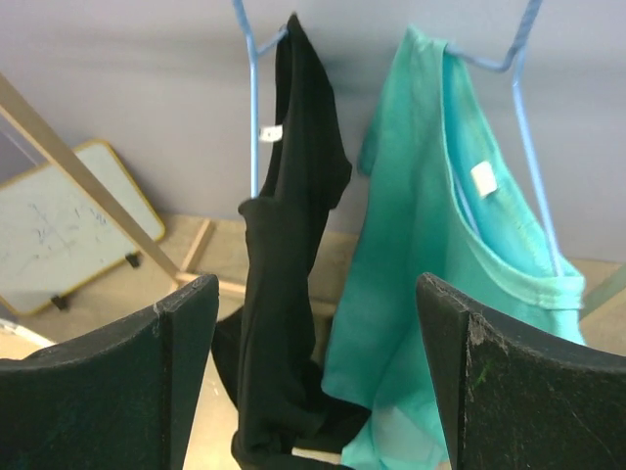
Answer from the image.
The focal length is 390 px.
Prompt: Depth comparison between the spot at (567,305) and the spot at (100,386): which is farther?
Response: spot at (567,305)

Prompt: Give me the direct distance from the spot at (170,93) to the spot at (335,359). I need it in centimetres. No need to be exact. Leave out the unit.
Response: 47

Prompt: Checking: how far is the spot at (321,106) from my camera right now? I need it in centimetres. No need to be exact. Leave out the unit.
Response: 43

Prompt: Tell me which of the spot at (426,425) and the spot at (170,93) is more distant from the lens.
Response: spot at (170,93)

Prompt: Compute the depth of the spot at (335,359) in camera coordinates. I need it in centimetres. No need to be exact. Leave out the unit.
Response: 58

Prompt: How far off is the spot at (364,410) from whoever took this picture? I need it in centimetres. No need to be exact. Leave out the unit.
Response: 55

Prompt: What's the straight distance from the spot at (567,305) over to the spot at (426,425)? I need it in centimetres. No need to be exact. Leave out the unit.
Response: 26

